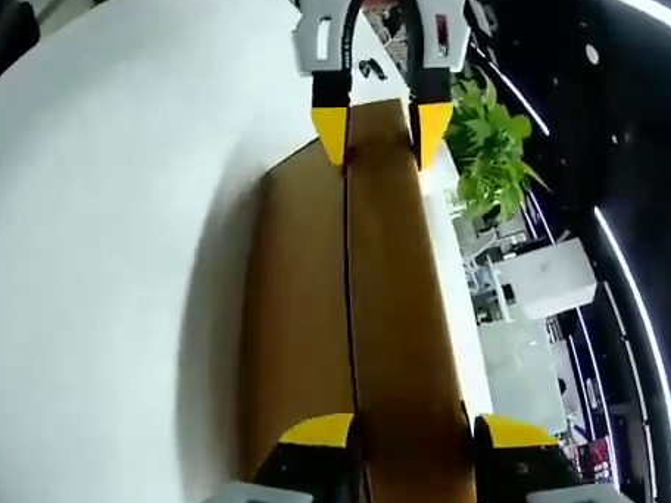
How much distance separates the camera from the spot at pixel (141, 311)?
0.142 m

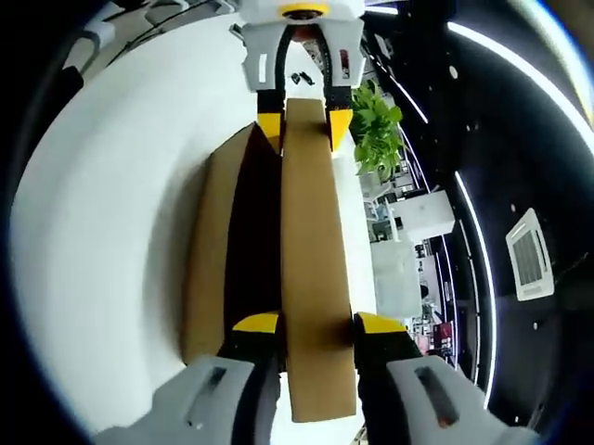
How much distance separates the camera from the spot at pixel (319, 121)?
0.180 m

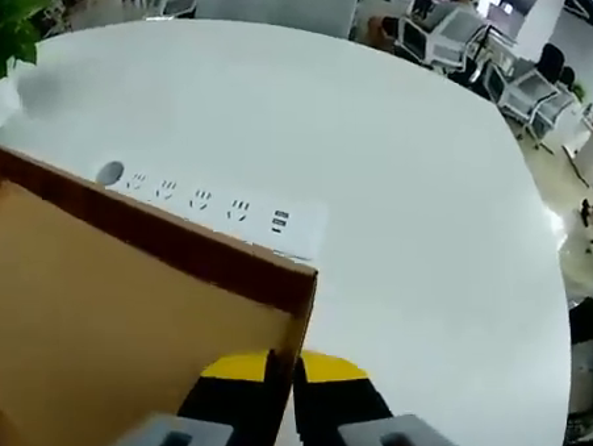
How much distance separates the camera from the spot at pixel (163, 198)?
0.263 m

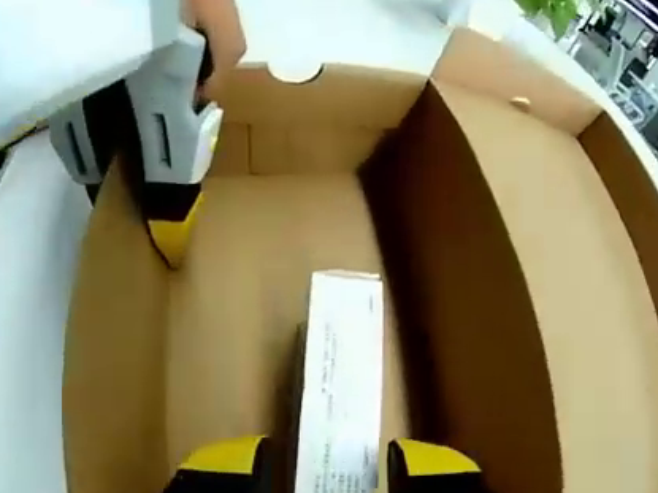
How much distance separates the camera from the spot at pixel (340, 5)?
0.457 m

